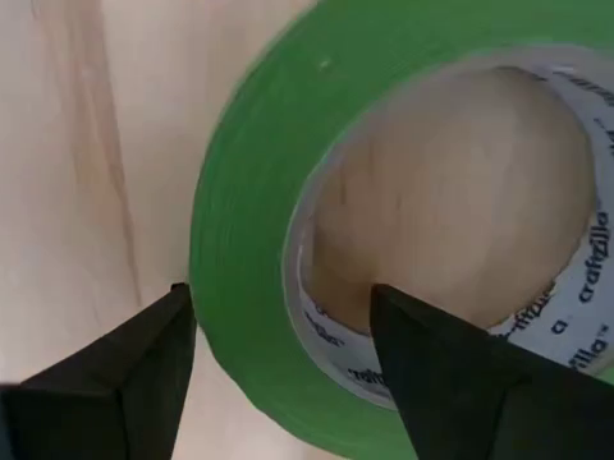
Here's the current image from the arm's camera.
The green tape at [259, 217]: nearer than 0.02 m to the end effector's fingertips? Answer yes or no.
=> no
